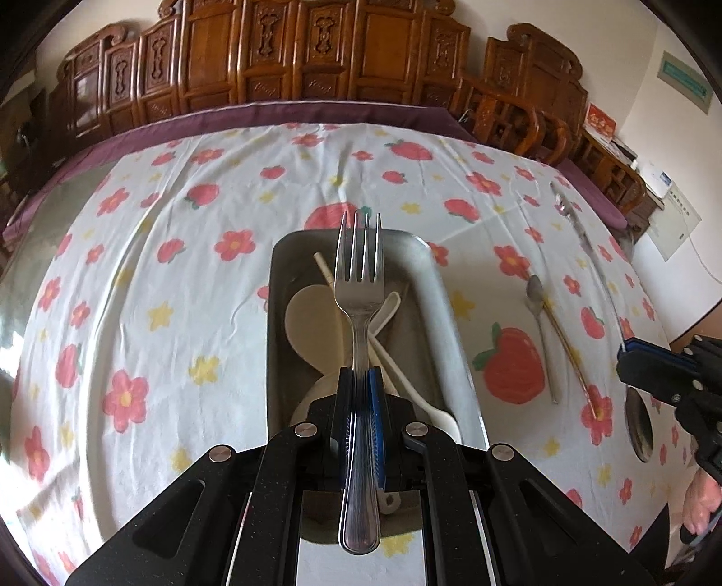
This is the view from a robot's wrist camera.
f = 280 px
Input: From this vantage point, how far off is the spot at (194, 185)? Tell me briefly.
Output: The depth of the spot at (194, 185) is 12.2in.
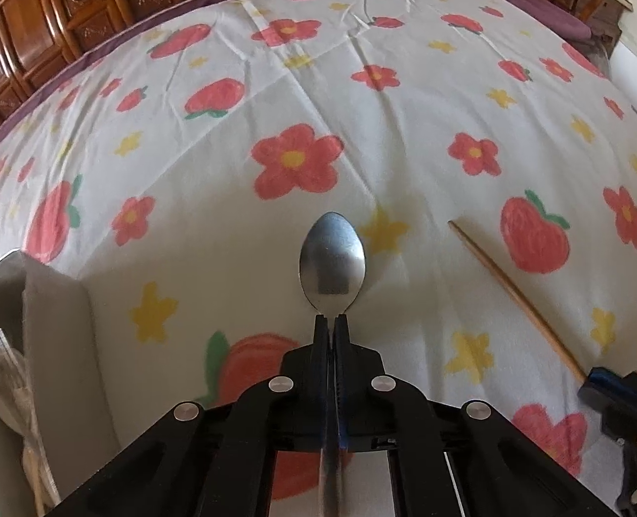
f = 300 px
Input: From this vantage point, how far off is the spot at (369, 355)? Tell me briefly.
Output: The depth of the spot at (369, 355) is 3.8in.
